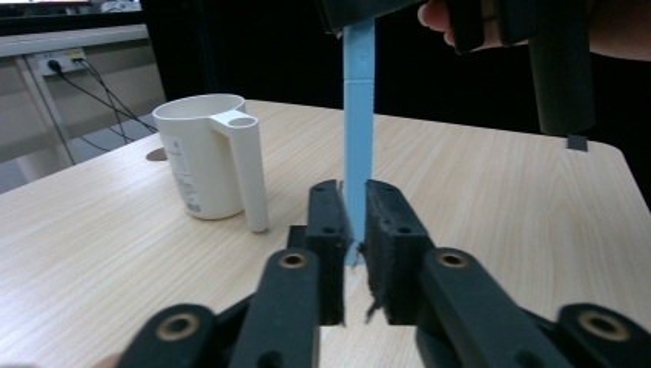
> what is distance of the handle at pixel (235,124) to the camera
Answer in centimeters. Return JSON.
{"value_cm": 24.6}
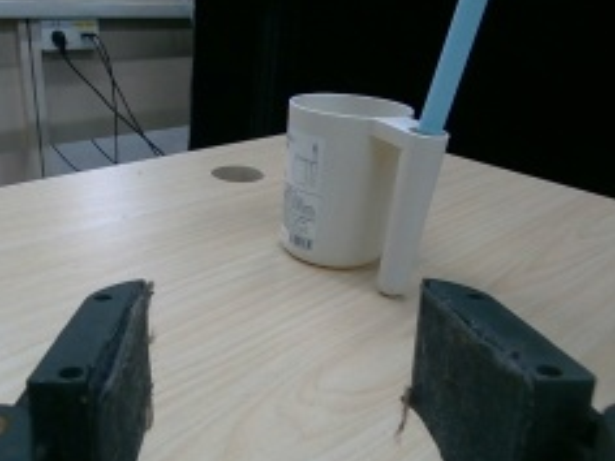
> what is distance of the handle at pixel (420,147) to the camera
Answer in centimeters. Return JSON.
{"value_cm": 29.0}
